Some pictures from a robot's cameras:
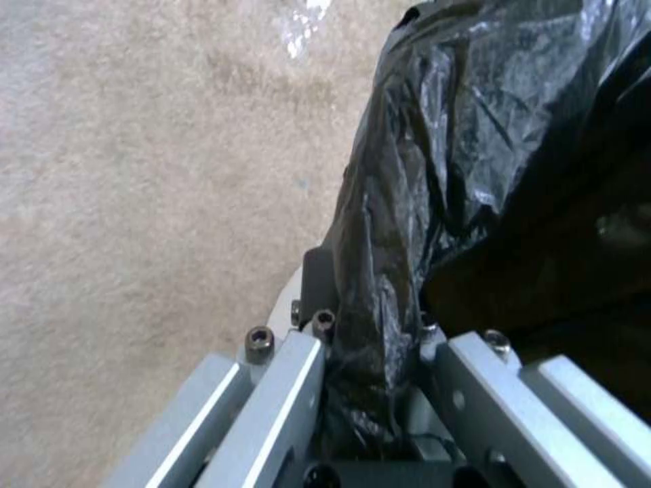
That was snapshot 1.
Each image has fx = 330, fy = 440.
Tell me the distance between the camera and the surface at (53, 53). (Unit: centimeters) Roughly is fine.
About 28 centimeters.
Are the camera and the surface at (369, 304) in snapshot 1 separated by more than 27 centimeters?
Nope.
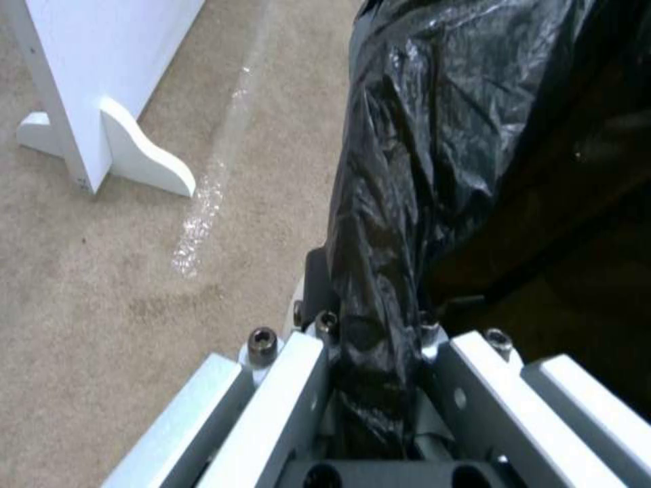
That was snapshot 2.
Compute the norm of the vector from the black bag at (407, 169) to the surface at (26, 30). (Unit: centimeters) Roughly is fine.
About 48 centimeters.
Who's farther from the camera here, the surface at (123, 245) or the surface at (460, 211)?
The surface at (123, 245).
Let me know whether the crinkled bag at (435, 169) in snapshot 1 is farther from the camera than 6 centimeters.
Yep.
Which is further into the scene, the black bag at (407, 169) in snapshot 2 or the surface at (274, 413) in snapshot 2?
The black bag at (407, 169) in snapshot 2.
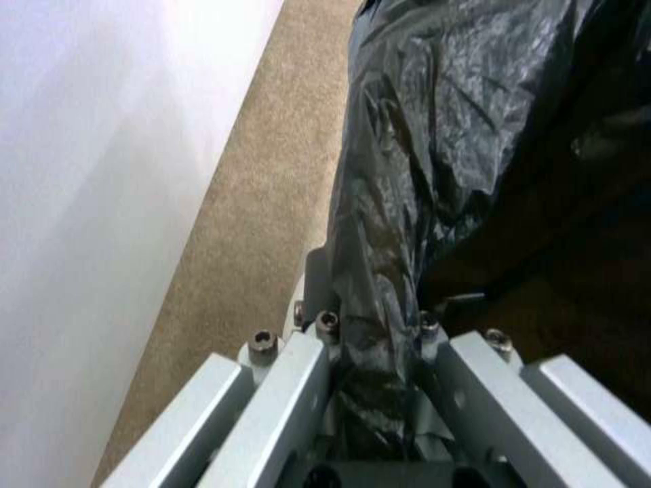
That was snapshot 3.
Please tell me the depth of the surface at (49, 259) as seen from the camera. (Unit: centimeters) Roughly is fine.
About 18 centimeters.
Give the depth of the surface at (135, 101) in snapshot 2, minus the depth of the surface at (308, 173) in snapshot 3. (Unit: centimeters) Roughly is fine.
11 centimeters.
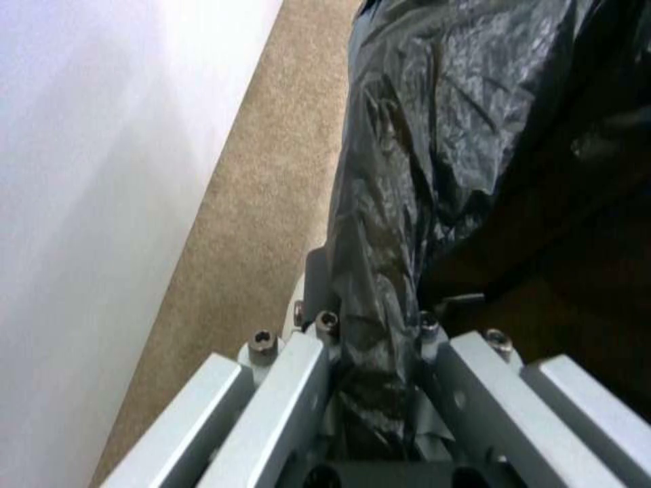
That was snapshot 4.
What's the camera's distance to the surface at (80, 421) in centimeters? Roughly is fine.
About 24 centimeters.
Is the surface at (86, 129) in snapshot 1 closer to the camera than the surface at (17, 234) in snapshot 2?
Yep.
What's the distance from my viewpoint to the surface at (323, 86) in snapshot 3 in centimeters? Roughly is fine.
About 59 centimeters.
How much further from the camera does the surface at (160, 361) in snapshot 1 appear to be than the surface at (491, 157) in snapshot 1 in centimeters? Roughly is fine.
About 15 centimeters.
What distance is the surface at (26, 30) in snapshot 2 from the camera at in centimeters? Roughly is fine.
About 37 centimeters.
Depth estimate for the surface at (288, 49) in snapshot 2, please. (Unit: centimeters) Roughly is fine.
About 89 centimeters.
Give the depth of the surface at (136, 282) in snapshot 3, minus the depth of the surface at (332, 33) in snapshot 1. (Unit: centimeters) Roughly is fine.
-9 centimeters.
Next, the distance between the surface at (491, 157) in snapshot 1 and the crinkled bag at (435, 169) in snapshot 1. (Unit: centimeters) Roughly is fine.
About 2 centimeters.
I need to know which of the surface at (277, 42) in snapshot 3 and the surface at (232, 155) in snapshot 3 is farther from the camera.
The surface at (277, 42) in snapshot 3.
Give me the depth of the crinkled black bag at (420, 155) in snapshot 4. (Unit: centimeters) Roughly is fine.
About 10 centimeters.
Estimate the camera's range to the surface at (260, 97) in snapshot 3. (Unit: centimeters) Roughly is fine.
About 54 centimeters.
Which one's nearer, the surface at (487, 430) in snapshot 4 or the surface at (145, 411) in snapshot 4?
The surface at (487, 430) in snapshot 4.
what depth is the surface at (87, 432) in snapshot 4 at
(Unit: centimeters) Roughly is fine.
About 25 centimeters.
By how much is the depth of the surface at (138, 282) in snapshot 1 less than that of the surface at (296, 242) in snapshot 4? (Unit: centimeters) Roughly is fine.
16 centimeters.
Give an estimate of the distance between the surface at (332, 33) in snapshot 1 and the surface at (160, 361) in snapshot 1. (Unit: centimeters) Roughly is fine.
About 31 centimeters.
